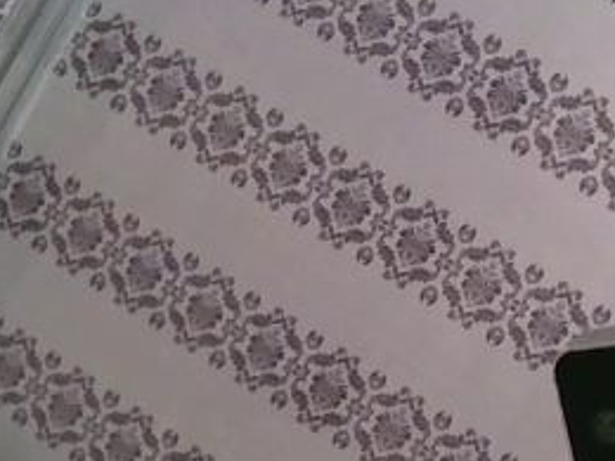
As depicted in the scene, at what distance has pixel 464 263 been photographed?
0.714 m

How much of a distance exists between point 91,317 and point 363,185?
9.86 inches

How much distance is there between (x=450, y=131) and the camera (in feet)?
2.369

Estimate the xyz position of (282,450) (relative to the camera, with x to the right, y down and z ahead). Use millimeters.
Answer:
(-19, 176, 739)

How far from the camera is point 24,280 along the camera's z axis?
2.611 feet

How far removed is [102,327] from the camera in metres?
0.779

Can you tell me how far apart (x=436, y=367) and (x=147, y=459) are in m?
0.249

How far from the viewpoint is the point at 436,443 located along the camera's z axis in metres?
0.711

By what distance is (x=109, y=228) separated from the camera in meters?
0.782

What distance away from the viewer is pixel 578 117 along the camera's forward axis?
2.297 ft

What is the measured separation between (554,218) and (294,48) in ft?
0.805

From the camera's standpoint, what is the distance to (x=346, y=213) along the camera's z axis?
0.738 metres

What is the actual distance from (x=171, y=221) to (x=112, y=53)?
0.147 m

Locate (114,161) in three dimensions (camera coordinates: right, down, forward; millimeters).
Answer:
(-156, -55, 783)

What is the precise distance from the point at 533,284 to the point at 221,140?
0.898ft

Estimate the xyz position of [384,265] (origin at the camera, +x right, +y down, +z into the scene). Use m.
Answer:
(0.061, 0.028, 0.729)

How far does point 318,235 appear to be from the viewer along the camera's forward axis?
0.742 m
